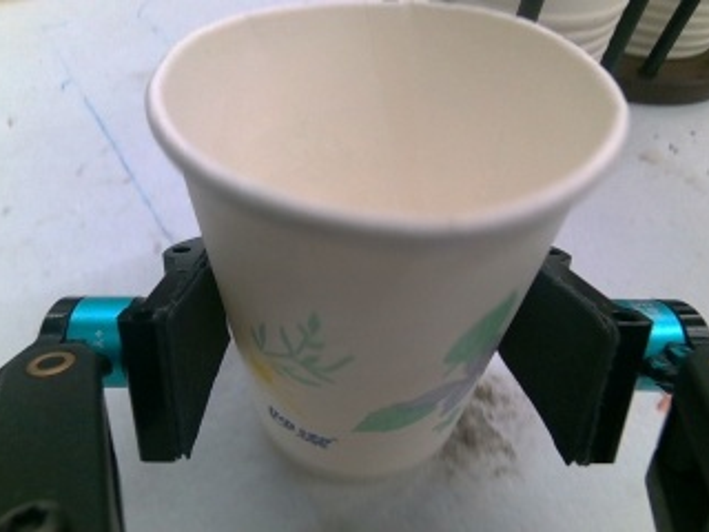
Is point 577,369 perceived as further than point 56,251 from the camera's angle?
No

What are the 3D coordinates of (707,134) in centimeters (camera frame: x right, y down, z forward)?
(15.3, -5.7, 22.0)

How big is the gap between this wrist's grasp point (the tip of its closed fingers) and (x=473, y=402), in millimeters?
43

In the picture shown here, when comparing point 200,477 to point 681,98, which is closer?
point 200,477

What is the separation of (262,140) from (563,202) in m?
0.05

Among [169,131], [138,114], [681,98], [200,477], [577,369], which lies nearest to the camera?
[169,131]

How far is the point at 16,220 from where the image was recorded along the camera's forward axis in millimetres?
154

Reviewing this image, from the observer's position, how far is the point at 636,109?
229 millimetres

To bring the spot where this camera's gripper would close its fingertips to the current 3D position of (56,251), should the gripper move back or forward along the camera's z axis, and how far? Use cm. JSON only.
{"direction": "forward", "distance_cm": 3.4}

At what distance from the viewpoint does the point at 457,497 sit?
0.11 meters

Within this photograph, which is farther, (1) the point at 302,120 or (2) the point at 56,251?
(2) the point at 56,251

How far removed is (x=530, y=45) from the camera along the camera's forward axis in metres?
0.08

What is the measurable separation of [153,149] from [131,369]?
0.460 ft

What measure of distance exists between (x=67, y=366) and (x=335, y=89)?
0.218 ft

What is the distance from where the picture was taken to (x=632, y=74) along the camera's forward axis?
0.23m

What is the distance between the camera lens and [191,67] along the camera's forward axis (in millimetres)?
72

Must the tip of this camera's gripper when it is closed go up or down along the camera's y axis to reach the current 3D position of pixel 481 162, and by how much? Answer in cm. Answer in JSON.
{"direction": "up", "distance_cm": 2.5}

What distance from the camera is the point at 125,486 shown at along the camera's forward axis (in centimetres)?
10.4

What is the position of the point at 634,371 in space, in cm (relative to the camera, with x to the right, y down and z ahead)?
(4.1, 1.5, 7.3)

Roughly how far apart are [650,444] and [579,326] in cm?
6.2

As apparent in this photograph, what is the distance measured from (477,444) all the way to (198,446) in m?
0.07

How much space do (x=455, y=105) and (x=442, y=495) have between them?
8.4 centimetres

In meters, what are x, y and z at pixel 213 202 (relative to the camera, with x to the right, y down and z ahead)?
(-0.017, -0.008, 0.057)

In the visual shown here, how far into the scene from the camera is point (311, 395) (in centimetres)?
7.5

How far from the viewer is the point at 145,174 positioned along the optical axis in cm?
17.6

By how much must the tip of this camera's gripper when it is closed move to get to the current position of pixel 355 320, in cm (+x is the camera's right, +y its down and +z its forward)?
(-0.1, 0.1, -5.2)

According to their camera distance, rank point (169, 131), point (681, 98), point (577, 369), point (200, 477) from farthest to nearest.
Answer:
point (681, 98) → point (200, 477) → point (577, 369) → point (169, 131)
